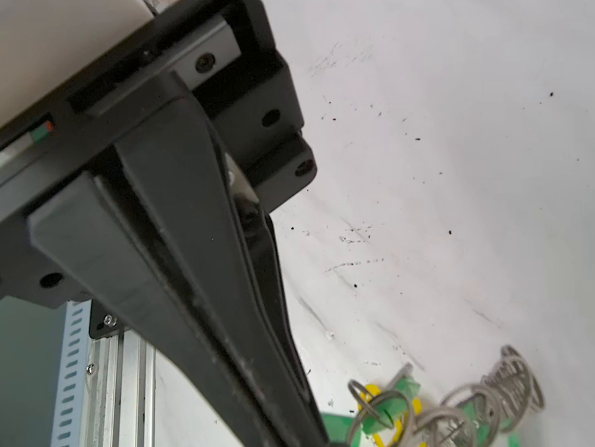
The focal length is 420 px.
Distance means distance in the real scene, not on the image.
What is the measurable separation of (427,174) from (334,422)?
0.191m

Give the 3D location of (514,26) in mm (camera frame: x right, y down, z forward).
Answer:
(182, -154, 356)

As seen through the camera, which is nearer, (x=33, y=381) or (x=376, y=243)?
(x=376, y=243)

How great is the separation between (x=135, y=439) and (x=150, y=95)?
1.154ft

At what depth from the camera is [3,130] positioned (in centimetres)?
10.1

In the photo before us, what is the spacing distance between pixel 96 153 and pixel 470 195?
0.283 meters

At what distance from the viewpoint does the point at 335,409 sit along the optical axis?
29.4cm

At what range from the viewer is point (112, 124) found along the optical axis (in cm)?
9.3

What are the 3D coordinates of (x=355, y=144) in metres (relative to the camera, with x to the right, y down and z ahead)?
(0.052, -0.067, 0.381)

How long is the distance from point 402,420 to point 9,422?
41.9 centimetres

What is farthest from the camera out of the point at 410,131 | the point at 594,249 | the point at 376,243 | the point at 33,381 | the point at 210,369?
the point at 33,381

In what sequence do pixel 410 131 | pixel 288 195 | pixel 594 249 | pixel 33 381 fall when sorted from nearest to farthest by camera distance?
pixel 288 195, pixel 594 249, pixel 410 131, pixel 33 381

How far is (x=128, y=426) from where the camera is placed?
36.7cm

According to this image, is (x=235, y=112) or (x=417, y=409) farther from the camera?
(x=417, y=409)

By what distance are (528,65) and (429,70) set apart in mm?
78

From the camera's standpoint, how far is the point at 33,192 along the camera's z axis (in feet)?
0.300

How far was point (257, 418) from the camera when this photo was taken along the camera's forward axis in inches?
3.39

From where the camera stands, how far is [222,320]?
87 mm

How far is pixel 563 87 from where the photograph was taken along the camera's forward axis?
1.037 feet

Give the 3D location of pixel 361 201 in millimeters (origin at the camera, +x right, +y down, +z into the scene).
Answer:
(53, -17, 354)

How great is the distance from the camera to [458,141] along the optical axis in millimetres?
337

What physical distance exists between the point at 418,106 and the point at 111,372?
37.0 centimetres

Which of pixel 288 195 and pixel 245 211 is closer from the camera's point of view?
pixel 245 211
